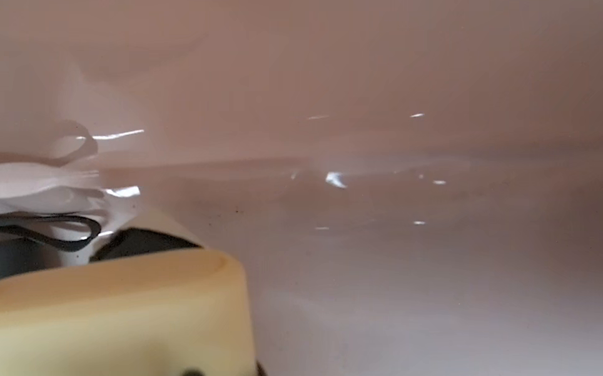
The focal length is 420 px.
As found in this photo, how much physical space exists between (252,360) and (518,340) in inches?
4.17

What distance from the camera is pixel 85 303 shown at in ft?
0.208

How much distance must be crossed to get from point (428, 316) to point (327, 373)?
0.117 ft

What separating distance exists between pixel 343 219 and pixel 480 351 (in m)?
0.056

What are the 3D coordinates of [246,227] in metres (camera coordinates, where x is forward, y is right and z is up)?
(0.146, -0.019, -0.012)

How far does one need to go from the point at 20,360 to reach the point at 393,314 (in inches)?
4.63

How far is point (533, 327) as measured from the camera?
153 mm

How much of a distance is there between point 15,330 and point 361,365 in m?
0.115

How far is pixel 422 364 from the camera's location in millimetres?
149

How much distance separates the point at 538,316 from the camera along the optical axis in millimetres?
154

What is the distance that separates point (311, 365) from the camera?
0.145 metres

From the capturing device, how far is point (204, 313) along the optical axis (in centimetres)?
6.9

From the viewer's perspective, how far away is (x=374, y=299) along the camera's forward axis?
5.86 inches

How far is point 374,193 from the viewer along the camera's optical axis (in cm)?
15.2

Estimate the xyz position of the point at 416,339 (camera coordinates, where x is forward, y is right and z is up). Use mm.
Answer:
(149, 35, -46)

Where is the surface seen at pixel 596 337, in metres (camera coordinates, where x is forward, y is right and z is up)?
(0.156, 0.083, -0.044)

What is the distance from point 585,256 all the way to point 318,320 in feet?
0.261

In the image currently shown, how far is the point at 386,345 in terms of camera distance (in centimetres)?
14.8
